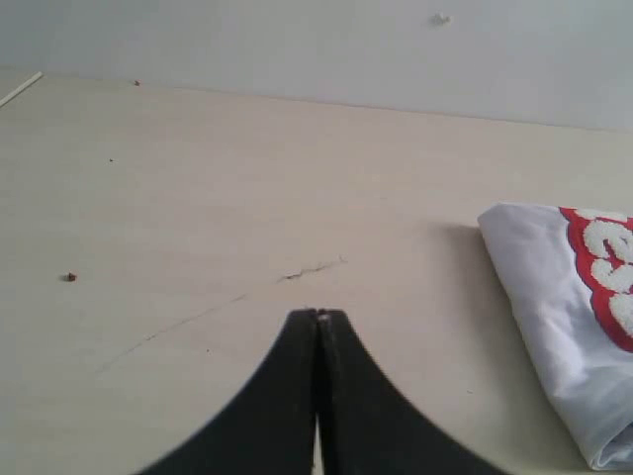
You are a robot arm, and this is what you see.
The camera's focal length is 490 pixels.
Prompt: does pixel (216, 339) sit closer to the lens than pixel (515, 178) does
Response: Yes.

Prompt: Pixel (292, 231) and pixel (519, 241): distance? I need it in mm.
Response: Around 189 mm.

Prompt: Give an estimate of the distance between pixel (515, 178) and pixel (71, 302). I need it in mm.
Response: Around 456 mm.

